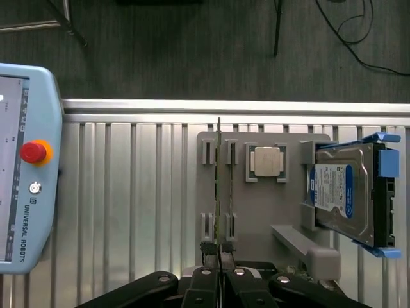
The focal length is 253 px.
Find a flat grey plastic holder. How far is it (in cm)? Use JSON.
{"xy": [256, 212], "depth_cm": 38.4}
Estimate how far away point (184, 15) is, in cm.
125.2
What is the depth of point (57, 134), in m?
0.358
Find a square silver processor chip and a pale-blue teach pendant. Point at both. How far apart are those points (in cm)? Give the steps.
Square silver processor chip: pixel (267, 161), depth ≈ 37.4 cm
Pale-blue teach pendant: pixel (26, 167), depth ≈ 35.4 cm
Gap across the image ≈ 34.7 cm
Depth gap = 37.4 − 35.4 = 2.0 cm
Total distance = √(gap across the image² + depth gap²) = √(34.7² + 2.0²) = 34.8 cm
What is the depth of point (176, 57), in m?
1.239
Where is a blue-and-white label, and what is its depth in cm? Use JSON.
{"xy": [346, 193], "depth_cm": 28.1}
